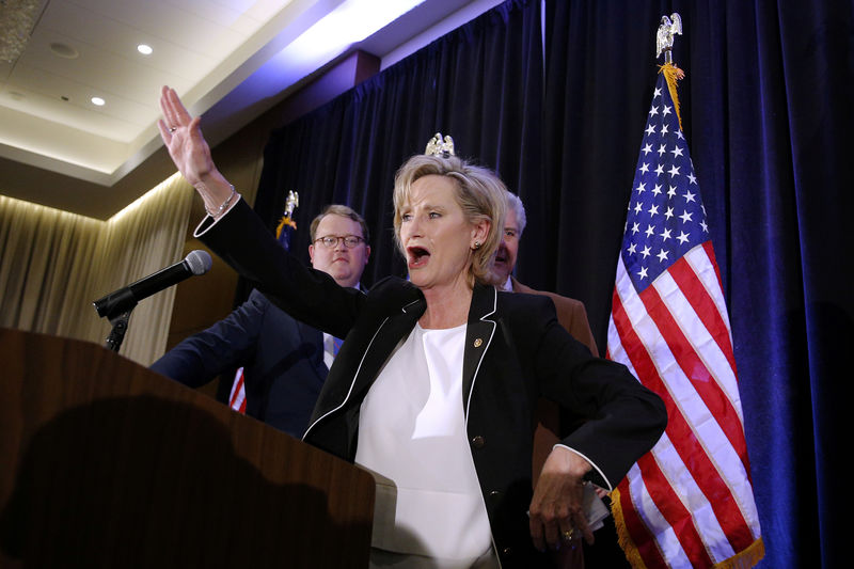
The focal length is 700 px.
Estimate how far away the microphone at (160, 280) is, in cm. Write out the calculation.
Edges: (97, 313), (210, 255)
Physical size parallel to the image plane ≈ 24.8 cm
Size in pixels = √((210 - 97)² + (313 - 255)²) = 127 px
Distance from the camera = focal length · physical size / size in pixels = 700 · 24.8 / 127 = 136.7 cm
